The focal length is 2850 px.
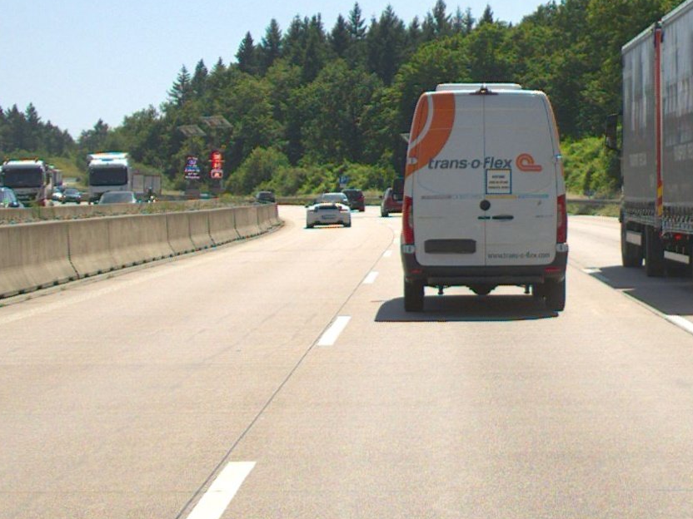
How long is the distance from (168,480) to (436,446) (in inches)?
95.4

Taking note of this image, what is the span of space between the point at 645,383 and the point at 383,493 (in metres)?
7.92

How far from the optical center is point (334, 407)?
65.1 ft

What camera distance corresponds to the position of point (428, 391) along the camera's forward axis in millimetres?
21131

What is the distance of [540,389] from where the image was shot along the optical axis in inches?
848

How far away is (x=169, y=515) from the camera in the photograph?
13.4m

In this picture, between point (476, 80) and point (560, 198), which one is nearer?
point (560, 198)

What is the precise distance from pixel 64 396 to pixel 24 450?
426 centimetres

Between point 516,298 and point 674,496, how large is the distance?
1910cm

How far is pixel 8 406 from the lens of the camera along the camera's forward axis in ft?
65.7

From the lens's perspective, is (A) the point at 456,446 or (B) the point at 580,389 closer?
(A) the point at 456,446

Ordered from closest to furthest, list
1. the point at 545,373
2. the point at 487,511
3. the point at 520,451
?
the point at 487,511 → the point at 520,451 → the point at 545,373

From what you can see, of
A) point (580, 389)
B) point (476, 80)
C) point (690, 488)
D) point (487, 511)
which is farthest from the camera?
point (476, 80)

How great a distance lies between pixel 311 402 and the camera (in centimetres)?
2010

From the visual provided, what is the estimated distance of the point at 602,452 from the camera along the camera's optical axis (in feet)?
53.9

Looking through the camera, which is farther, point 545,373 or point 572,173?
point 572,173

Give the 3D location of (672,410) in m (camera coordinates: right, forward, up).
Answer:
(2.23, 19.47, -1.03)

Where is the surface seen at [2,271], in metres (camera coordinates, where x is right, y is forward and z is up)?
(-4.71, 39.29, -0.16)

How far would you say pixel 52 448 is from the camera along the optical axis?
1691 centimetres

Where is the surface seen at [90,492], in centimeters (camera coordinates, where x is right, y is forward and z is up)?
(-128, 1437, -116)

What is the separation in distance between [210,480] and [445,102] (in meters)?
17.2

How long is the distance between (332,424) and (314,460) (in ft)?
7.90

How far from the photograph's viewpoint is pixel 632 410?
19.5 meters
